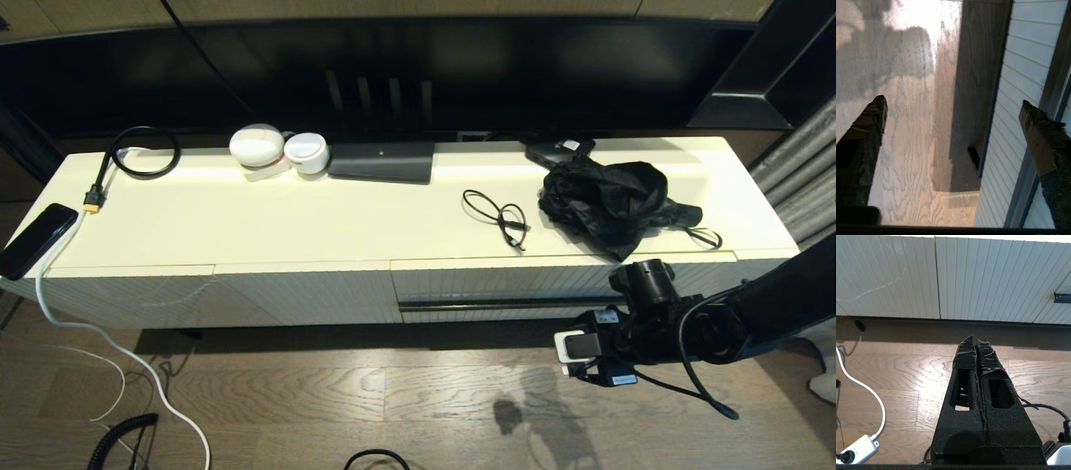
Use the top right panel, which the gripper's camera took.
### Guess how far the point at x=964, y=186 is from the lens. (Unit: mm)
Around 611 mm.

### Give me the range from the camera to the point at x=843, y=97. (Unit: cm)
Around 42.5 cm.

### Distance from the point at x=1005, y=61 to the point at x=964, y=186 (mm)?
Around 405 mm.

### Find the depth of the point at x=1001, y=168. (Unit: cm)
Around 33.6 cm.

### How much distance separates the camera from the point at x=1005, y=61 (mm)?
Around 328 mm.

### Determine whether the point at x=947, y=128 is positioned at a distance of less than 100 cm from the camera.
Yes.

